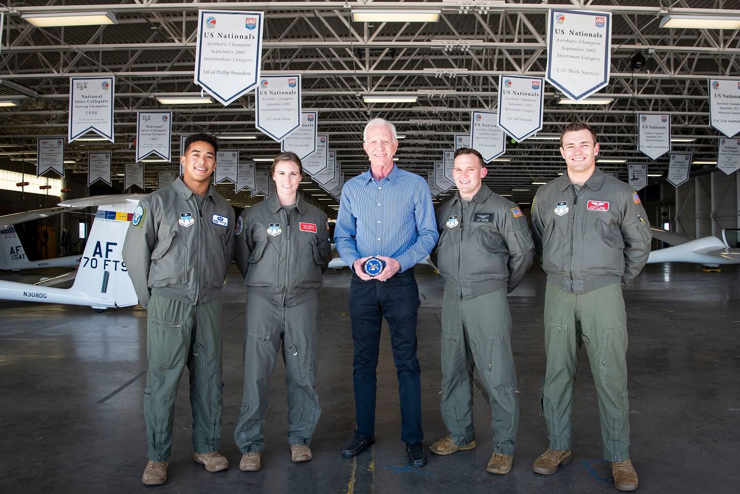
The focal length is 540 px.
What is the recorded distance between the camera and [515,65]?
12.8 m

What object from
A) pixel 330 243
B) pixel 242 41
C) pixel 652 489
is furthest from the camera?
pixel 242 41

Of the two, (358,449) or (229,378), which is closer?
(358,449)

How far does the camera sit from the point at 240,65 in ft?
24.0

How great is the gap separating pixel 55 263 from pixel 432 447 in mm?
18369

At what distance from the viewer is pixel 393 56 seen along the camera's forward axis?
15.1 meters

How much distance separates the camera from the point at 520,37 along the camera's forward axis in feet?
44.6

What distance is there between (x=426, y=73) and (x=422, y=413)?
1136cm

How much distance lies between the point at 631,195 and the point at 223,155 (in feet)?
69.1

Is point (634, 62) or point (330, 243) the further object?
point (634, 62)

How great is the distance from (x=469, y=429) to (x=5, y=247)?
18960 mm

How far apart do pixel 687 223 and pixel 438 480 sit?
124 ft

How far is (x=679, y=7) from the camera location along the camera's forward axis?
948 cm

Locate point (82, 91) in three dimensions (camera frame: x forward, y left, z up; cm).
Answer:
(1168, 625, 338)

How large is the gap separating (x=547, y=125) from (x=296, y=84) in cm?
1587

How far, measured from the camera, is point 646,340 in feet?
21.7

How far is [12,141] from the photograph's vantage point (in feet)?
84.7

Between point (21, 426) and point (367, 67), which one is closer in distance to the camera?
point (21, 426)

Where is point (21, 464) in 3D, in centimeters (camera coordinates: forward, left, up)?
(295, 193, -120)

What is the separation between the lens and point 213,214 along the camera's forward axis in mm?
2967

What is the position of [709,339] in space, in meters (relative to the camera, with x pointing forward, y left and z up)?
(6.59, -4.18, -1.14)

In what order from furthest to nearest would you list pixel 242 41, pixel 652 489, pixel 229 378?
pixel 242 41 > pixel 229 378 > pixel 652 489

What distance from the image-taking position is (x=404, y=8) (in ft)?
29.6
